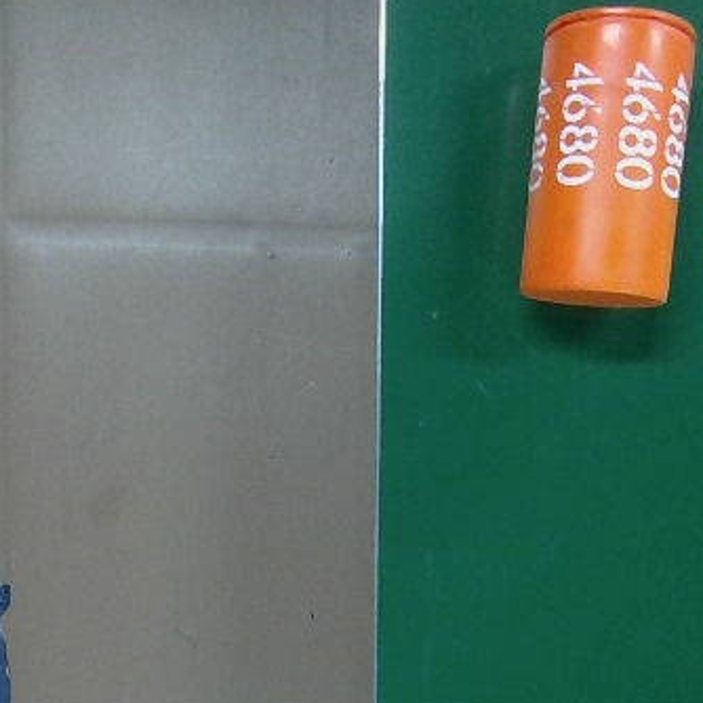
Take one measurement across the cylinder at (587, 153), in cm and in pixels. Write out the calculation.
Physical size: about 4.4 cm
Edge pixels: (534, 148), (682, 164)
Size in pixels = sqrt((682 - 534)^2 + (164 - 148)^2) = 149 px
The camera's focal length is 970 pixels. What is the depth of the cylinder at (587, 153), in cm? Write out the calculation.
Depth = focal length * physical size / size in pixels = 970 * 4.4 / 149 = 28.6 cm
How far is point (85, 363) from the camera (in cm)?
39.3
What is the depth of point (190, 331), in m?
0.392
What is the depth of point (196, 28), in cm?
38.1
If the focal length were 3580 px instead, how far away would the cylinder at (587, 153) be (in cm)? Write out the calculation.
Depth = focal length * physical size / size in pixels = 3580 * 4.4 / 149 = 105.7 cm
